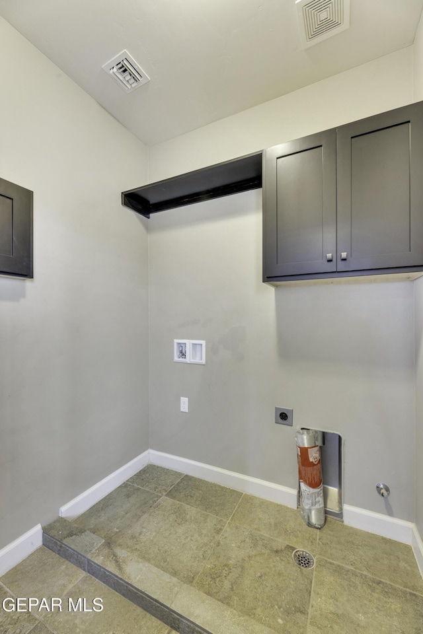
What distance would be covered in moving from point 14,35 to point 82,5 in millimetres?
432

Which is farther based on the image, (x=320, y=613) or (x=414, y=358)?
(x=414, y=358)

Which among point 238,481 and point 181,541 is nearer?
point 181,541

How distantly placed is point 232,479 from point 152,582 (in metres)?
0.86

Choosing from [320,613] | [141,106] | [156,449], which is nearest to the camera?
[320,613]

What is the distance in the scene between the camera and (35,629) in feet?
3.56

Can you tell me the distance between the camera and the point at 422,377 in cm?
135

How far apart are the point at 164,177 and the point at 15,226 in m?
1.27

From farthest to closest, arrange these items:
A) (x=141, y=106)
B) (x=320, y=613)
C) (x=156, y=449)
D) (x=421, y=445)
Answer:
(x=156, y=449)
(x=141, y=106)
(x=421, y=445)
(x=320, y=613)

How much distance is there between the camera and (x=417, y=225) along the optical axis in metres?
1.21

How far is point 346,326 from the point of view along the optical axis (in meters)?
1.63

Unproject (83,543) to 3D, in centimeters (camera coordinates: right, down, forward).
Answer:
(-67, 120, 141)

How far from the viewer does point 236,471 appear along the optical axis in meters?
1.96

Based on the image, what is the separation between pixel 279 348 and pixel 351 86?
5.41ft

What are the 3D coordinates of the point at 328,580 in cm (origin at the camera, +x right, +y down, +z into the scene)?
(55, 124, 125)

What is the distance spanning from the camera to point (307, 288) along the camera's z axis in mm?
1728

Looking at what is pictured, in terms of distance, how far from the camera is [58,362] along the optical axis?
162 centimetres

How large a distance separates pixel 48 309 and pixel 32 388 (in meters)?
0.45

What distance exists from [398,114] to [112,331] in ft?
6.75

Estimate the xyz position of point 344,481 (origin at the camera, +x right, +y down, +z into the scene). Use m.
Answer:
(0.81, 1.01, 1.63)

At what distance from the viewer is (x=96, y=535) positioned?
1496 millimetres

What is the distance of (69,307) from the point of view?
1688 mm
